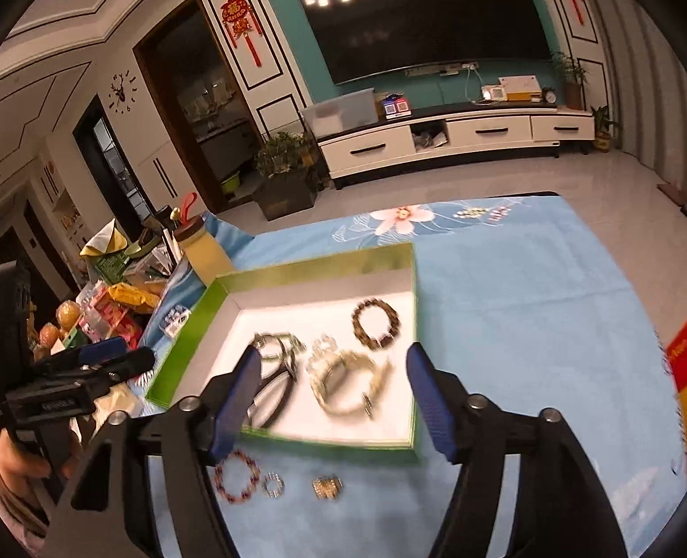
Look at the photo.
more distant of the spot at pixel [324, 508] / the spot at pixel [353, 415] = spot at pixel [353, 415]
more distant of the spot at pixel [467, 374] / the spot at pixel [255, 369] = spot at pixel [467, 374]
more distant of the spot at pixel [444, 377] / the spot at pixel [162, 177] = spot at pixel [162, 177]
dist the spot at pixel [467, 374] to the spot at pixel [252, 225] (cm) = 197.1
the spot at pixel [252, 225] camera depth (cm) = 195.7
